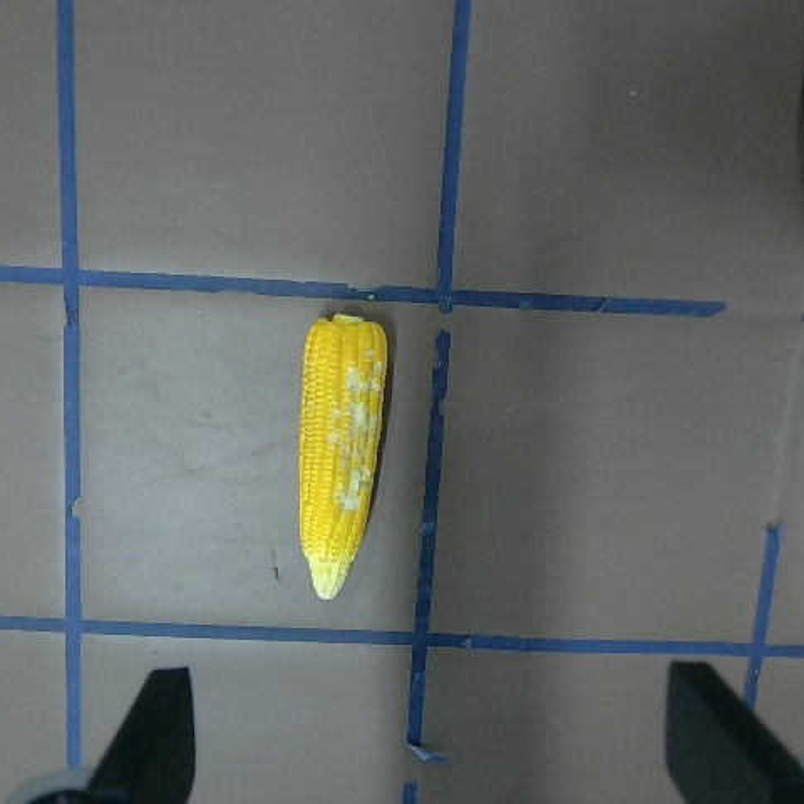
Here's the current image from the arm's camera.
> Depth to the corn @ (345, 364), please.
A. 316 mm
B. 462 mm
B
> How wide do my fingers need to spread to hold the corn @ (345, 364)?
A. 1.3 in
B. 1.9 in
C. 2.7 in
B
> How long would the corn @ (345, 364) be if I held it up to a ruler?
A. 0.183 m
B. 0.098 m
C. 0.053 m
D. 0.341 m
A
